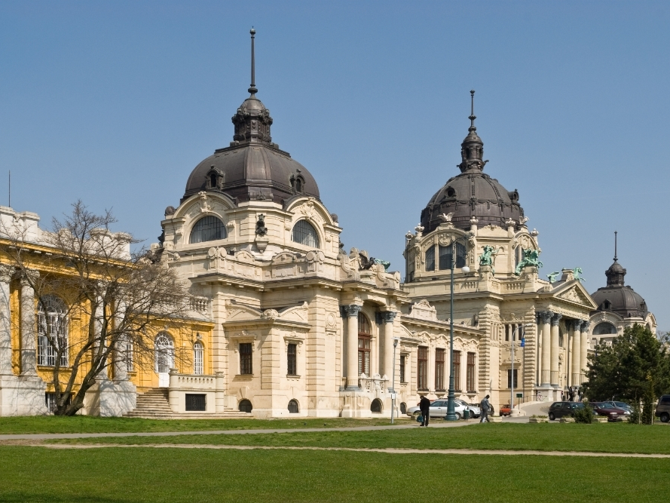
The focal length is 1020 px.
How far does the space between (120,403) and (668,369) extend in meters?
39.3

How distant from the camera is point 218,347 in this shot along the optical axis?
57.7 meters

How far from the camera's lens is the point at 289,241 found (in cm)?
6558

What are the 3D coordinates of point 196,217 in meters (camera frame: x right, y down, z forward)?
(-9.13, -2.23, 67.23)

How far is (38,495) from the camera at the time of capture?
638 inches

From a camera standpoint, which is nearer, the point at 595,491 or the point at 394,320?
the point at 595,491

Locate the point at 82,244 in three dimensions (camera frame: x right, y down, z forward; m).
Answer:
(-11.09, -0.30, 44.89)

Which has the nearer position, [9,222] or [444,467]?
[444,467]

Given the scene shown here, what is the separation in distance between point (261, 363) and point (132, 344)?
9416 mm

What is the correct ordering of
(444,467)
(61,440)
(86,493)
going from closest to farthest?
1. (86,493)
2. (444,467)
3. (61,440)

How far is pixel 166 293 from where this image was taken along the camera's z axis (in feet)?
155

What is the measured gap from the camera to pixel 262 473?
791 inches

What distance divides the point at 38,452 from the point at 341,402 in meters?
36.8

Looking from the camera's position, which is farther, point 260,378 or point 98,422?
point 260,378

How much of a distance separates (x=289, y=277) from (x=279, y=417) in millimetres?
8566

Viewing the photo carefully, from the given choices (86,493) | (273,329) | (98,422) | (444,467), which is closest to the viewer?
(86,493)

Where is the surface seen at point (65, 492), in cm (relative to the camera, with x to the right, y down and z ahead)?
(-439, 392, 1661)

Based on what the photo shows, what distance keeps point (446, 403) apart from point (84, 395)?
86.1 ft

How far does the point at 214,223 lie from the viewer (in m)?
67.0

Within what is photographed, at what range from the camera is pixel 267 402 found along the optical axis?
184 ft

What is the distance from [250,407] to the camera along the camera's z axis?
2240 inches

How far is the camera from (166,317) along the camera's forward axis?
48846 mm

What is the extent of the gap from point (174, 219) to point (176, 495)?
52.3 m
